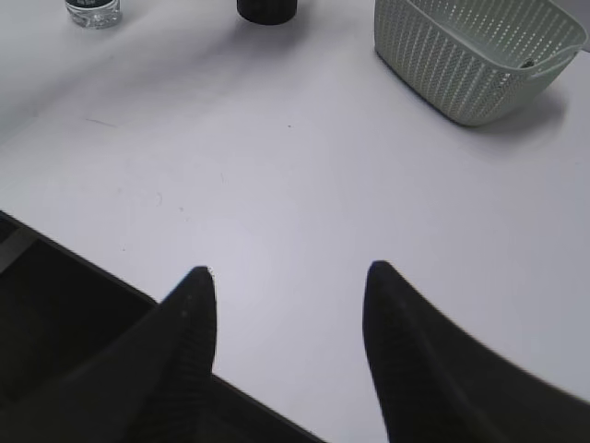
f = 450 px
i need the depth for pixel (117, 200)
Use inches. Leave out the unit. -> 15.7
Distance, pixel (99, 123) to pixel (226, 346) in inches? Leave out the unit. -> 10.2
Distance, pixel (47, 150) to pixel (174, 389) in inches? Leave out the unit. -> 16.0
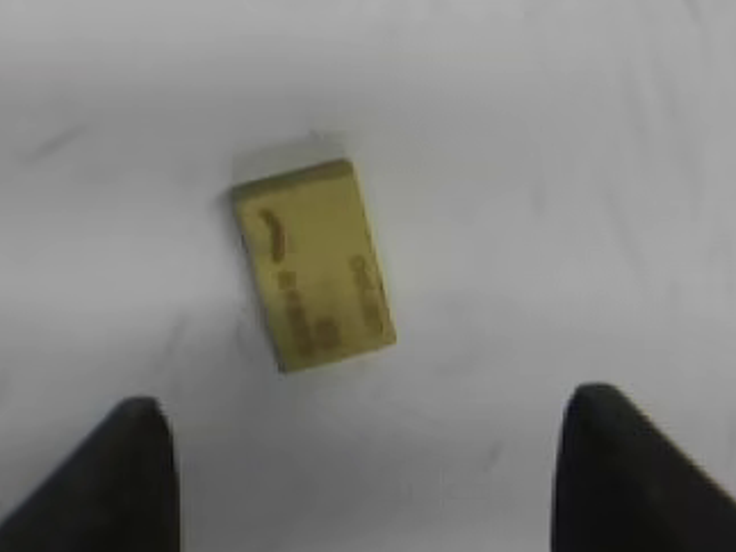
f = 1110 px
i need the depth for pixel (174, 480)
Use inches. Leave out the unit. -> 4.7
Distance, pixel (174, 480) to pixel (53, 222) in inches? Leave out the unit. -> 3.4
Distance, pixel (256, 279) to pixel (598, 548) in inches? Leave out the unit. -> 4.2
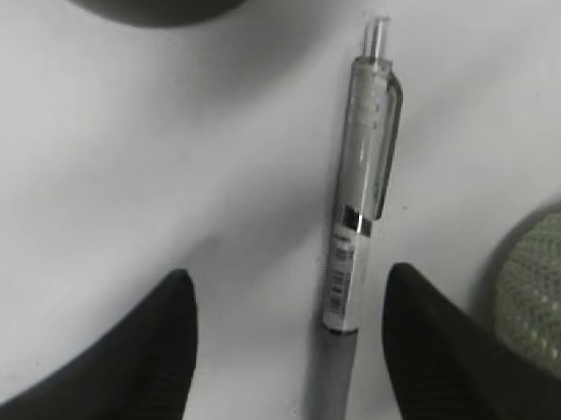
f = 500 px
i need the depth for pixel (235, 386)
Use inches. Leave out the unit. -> 6.3
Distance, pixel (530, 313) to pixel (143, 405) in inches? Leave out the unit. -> 4.2
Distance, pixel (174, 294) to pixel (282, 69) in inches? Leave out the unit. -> 2.6
